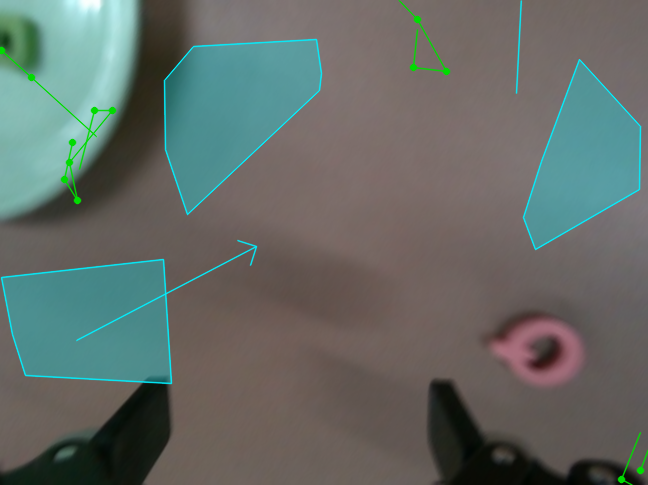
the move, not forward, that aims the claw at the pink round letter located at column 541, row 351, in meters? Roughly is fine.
right by 0.11 m, then up by 0.00 m
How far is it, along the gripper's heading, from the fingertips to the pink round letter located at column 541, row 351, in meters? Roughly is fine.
around 0.05 m
